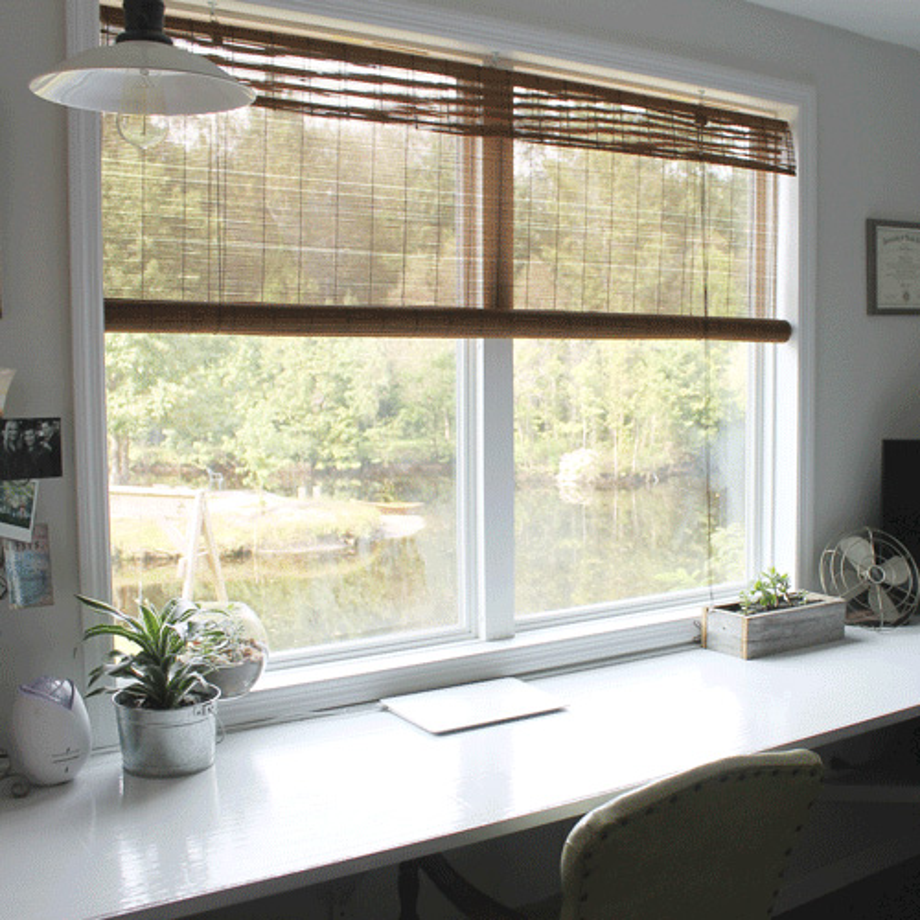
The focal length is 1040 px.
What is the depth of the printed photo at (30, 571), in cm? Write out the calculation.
Edge pixels: (36, 524), (43, 606)
Actual span ≈ 16.0 cm
Apparent span = sqrt((43 - 36)^2 + (606 - 524)^2) = 82 px
Depth = focal length * actual span / apparent span = 1040 * 16.0 / 82 = 202.9 cm
